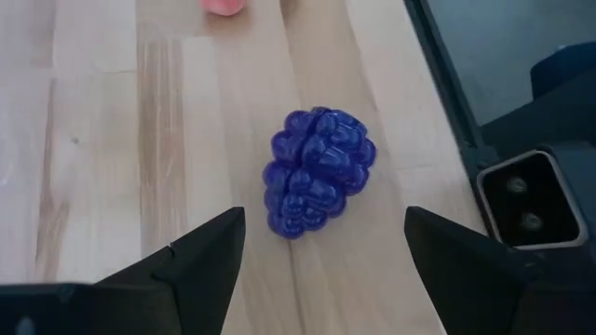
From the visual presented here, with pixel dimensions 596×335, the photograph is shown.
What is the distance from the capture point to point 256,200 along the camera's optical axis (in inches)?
6.36

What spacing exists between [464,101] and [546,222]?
0.300 ft

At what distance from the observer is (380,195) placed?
6.68 inches

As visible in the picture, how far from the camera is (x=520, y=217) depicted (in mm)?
147

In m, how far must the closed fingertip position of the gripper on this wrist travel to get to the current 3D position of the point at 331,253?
0.053

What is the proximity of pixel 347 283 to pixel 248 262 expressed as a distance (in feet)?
0.169

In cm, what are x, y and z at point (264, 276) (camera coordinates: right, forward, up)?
(-1.8, 15.0, -5.3)

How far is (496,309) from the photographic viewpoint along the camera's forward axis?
2.53 inches

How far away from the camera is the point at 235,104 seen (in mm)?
179

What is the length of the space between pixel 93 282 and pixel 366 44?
0.209 metres

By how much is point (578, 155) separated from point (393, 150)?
0.271 feet

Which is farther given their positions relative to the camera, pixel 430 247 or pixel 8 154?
pixel 8 154

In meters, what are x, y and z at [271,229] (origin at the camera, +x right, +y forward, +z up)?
(-0.014, 0.142, -0.028)

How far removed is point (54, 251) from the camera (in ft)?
0.471

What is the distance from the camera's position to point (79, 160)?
159 mm

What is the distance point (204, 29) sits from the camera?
0.640 ft

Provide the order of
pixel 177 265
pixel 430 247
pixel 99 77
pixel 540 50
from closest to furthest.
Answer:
pixel 177 265
pixel 430 247
pixel 99 77
pixel 540 50

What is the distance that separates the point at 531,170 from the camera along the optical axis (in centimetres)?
14.1

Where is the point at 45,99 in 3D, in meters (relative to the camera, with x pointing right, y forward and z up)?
(-0.144, 0.168, 0.040)

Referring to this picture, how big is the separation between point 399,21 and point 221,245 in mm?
205

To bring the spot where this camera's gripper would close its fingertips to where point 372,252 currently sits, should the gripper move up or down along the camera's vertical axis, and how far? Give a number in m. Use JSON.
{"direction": "down", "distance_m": 0.024}

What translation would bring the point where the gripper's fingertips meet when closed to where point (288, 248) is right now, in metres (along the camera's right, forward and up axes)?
(-0.016, 0.045, -0.021)

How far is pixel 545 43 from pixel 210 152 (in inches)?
66.83

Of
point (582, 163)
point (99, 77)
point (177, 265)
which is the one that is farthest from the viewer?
point (99, 77)

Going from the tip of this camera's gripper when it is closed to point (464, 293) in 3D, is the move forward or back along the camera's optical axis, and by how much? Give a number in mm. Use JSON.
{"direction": "back", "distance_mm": 35}

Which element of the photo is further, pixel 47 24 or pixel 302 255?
pixel 47 24
